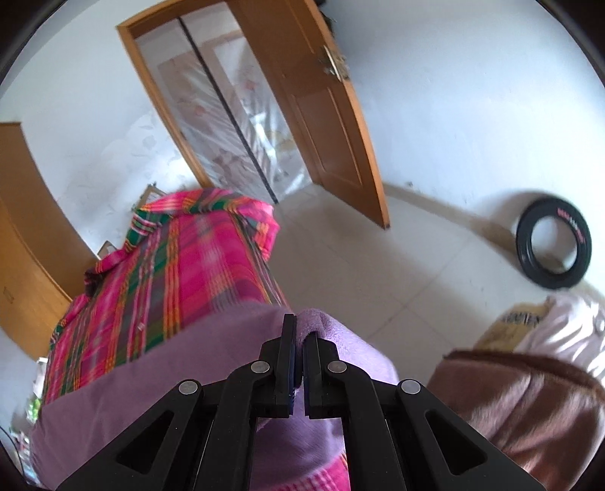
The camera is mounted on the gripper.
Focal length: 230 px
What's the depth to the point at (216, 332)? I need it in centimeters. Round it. Looks like 18 cm.
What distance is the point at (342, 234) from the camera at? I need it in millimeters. 1358 mm, roughly.
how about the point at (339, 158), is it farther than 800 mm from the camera yes
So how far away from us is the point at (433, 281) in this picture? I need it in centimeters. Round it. Estimated at 90 cm.
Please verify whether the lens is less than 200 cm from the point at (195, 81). yes
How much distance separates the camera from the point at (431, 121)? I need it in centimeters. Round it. I'd say 80 cm.
